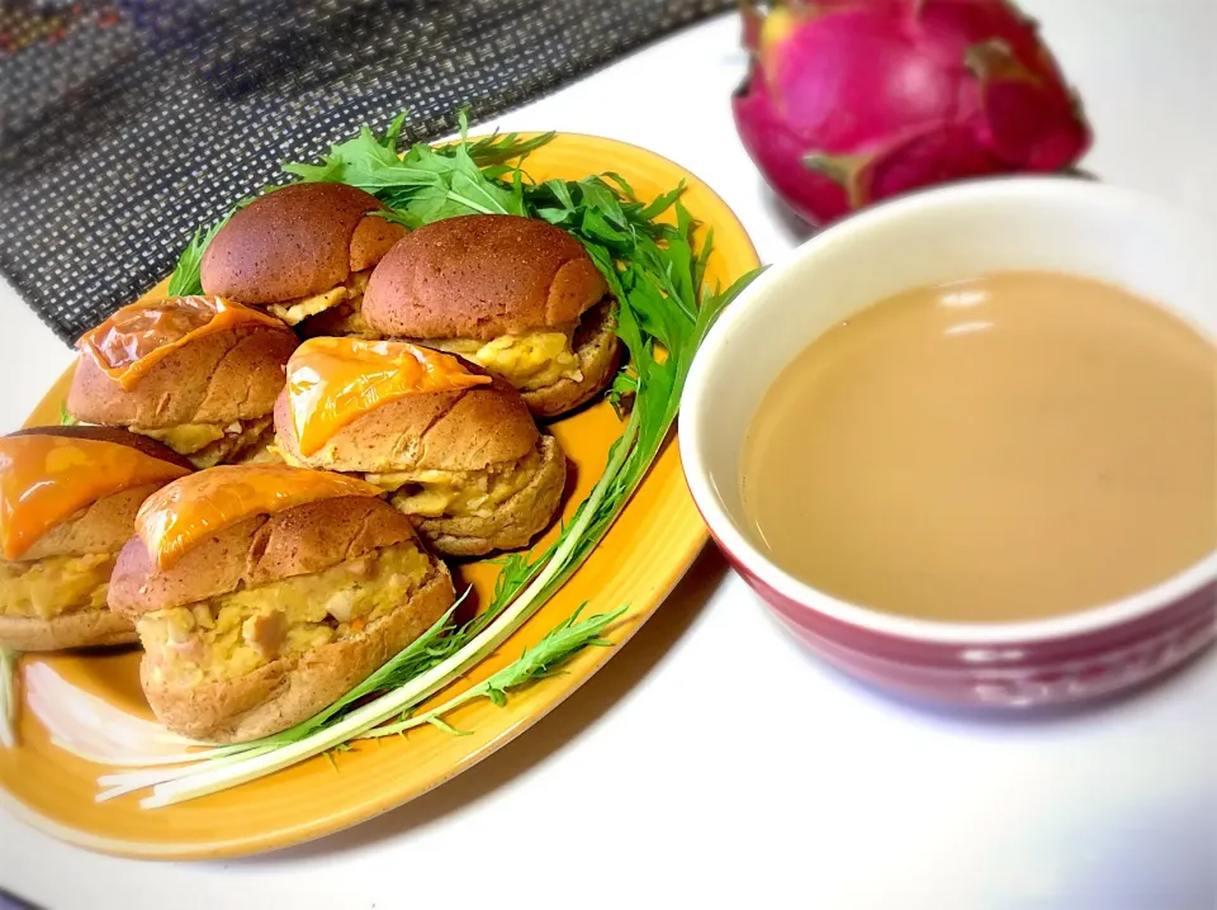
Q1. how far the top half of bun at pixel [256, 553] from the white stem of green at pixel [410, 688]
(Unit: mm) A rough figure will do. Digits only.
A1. 49

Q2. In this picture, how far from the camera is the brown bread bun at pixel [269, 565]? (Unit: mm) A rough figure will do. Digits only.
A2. 339

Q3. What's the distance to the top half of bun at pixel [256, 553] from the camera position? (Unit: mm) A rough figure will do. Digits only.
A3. 340

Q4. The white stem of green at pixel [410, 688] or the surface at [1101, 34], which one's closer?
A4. white stem of green at pixel [410, 688]

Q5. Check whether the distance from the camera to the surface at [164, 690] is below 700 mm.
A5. Yes.

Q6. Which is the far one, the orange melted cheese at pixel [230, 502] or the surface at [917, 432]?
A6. orange melted cheese at pixel [230, 502]

